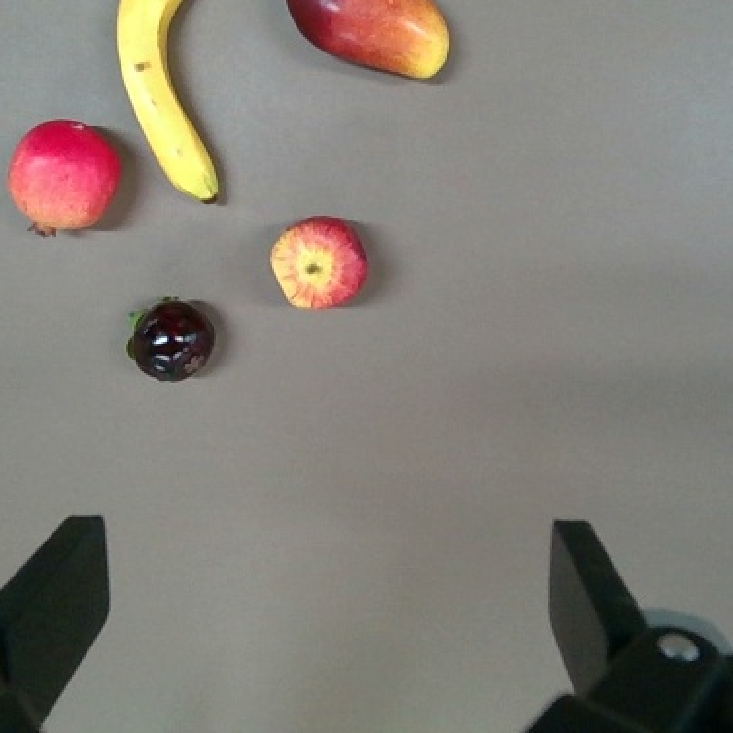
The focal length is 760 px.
[request] To grab the pinkish-red round fruit seen at 65,168, do I steer left or right?
(A) left (B) right
[reply] (A) left
[request] If the end effector travels 200 mm straight along where it's pointed, does it stop short of the small dark fruit seen at 172,335?
(A) No (B) Yes
[reply] (B) Yes
[request] Is the small round red-yellow apple seen at 319,261 at a distance of less than 300 mm from the tips of the gripper fingers?
(A) No (B) Yes
[reply] (A) No
[request] On which side, left or right, of the fingers is the small dark fruit seen at 172,335?
(A) left (B) right
[reply] (A) left
[request] What's the forward offset of the pinkish-red round fruit seen at 65,168 from the fingertips along the tool axis?
(A) 555 mm (B) 372 mm
[reply] (B) 372 mm
